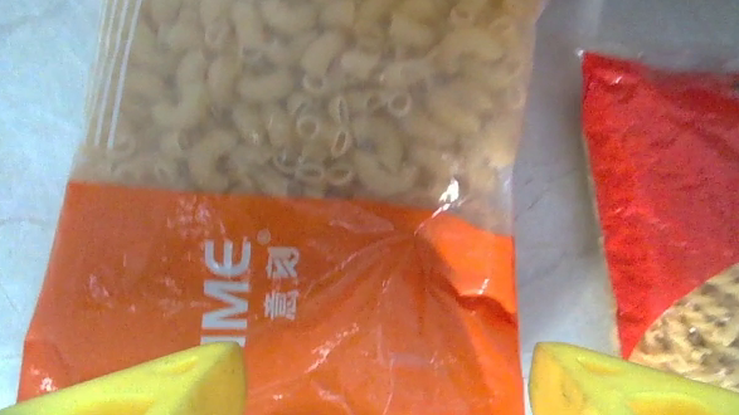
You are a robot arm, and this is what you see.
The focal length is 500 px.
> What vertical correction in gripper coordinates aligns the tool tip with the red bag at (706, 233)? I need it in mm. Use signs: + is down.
25
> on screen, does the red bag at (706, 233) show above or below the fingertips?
above
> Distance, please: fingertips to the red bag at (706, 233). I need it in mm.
151
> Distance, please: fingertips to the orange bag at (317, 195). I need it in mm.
92
